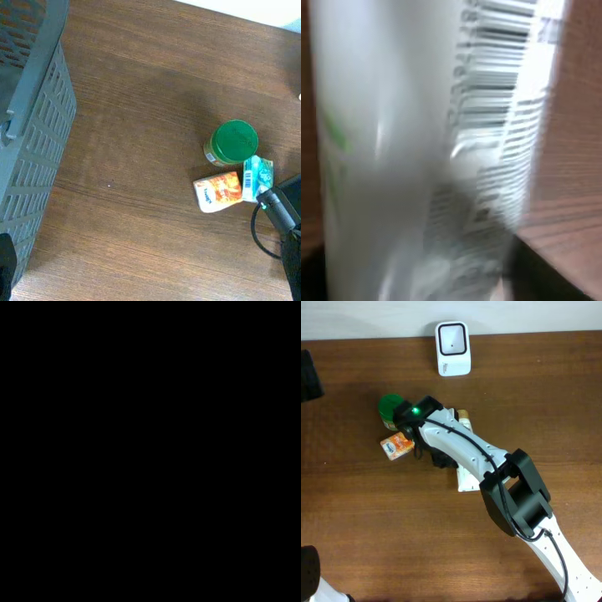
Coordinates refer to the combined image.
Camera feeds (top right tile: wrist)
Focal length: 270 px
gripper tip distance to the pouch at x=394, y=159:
0.037 metres.
